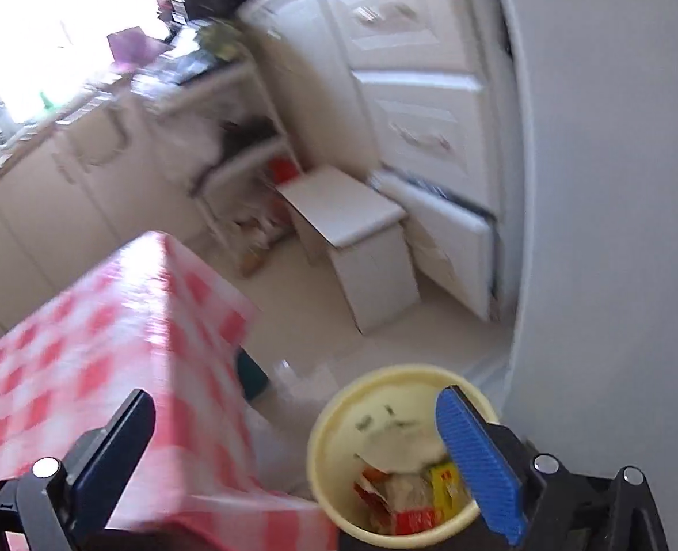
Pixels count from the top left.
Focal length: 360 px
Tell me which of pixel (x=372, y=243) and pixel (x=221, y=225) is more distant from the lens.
pixel (x=221, y=225)
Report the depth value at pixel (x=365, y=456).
48.1 cm
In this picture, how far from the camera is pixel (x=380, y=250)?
74.1 cm
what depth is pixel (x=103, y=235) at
112.6 cm
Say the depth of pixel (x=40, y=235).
98.7 cm
